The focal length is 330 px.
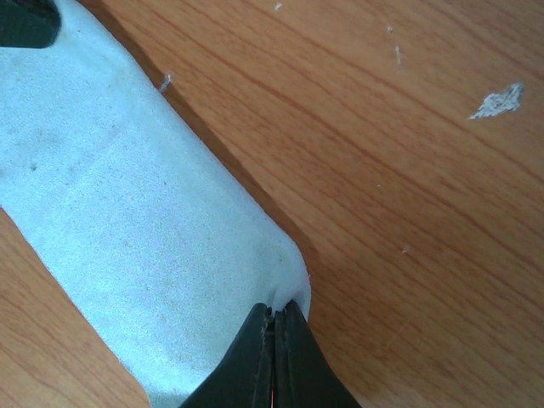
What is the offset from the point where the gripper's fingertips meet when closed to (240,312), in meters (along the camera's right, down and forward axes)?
(-0.011, 0.000, 0.004)

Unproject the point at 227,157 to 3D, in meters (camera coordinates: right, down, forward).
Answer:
(-0.013, -0.013, 0.100)

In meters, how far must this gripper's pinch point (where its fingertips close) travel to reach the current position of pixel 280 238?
0.022

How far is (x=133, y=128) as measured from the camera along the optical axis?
0.104 m

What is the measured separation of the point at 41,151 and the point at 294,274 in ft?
0.311

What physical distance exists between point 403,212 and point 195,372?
80 millimetres

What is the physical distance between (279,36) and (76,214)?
86 mm

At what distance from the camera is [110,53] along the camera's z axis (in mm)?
103

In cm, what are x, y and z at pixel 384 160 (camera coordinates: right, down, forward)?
(3.1, -1.1, 9.1)

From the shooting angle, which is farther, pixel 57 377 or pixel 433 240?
pixel 57 377

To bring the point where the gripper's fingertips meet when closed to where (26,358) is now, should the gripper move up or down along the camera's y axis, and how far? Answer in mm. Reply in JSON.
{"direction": "down", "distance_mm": 24}

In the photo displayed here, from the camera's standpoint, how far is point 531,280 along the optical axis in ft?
0.275

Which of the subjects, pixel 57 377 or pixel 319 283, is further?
pixel 57 377

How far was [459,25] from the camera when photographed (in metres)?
0.085

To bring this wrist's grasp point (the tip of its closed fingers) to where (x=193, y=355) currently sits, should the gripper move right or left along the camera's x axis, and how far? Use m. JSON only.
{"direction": "left", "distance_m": 0.026}

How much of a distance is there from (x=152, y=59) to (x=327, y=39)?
0.179 ft

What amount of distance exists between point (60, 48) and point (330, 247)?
0.351 feet

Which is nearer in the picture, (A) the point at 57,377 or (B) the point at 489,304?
(B) the point at 489,304

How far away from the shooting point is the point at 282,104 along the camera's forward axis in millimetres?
96

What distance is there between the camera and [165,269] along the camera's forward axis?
0.342 ft

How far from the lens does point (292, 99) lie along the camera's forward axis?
0.313 feet

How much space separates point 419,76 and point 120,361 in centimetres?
12.7

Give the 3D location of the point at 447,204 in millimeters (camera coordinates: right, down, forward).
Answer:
(46, 1, 87)

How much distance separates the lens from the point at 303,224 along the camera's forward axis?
0.096 m

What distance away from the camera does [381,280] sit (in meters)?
0.092
